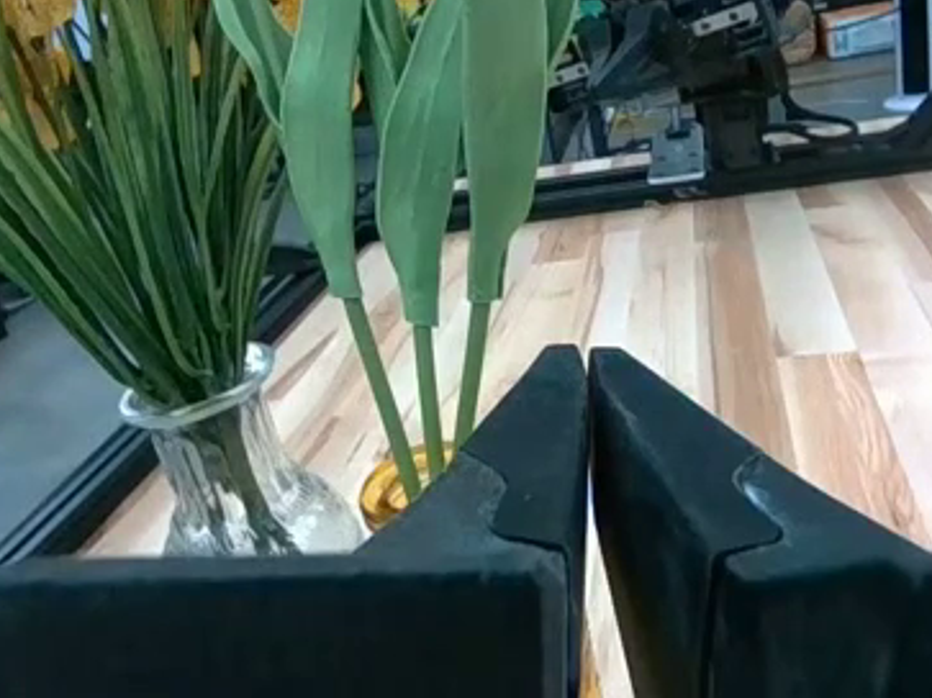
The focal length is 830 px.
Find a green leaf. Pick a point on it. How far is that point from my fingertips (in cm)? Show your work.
Where the fingertips would meet: at (584, 389), depth ≈ 11.0 cm
Green leaf: at (507, 42), depth ≈ 15.4 cm
Ahead = object depth − fingertip depth = 15.4 − 11.0 = 4.4 cm
Right of the fingertips ≈ -1.0 cm
Down from the fingertips ≈ -5.6 cm
Distance = √(ahead² + right² + down²) = √(4.4² + (-1.0)² + (-5.6)²) = 7.2 cm
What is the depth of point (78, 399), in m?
2.688
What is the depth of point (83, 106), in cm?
24.5
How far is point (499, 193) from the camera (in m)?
0.173
